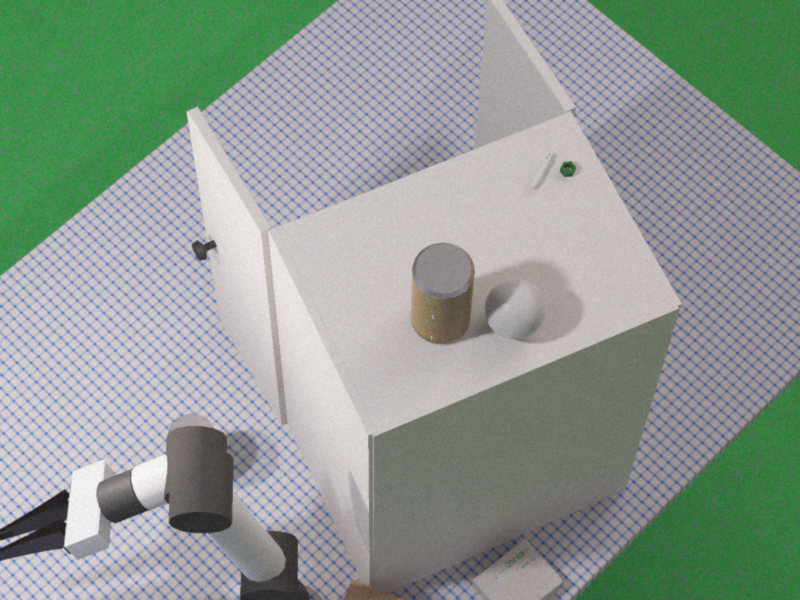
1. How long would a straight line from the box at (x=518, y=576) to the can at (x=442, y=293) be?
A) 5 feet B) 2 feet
B) 2 feet
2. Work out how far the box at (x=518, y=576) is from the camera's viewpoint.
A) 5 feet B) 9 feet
B) 9 feet
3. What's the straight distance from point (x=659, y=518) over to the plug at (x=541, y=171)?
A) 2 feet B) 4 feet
B) 4 feet
